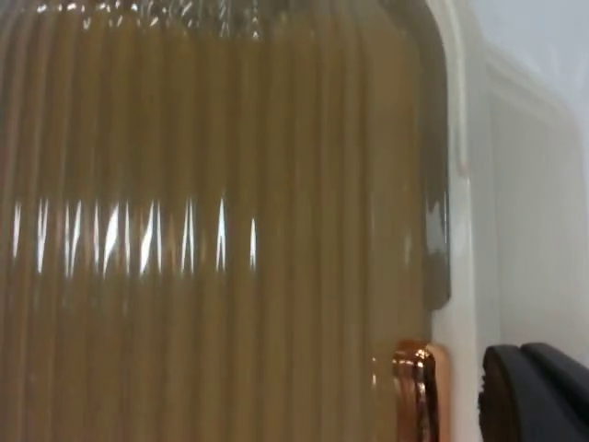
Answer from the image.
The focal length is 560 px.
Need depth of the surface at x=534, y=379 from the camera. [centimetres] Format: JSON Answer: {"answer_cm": 12.5}
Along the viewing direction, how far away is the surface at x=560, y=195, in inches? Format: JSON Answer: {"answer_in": 9.9}
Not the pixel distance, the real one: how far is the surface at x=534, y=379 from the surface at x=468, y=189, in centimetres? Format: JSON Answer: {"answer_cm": 6.1}
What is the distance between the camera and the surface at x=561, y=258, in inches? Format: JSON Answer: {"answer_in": 9.7}
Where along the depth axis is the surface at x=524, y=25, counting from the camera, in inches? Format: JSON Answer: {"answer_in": 11.6}
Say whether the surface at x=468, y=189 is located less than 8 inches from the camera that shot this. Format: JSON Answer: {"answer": true}
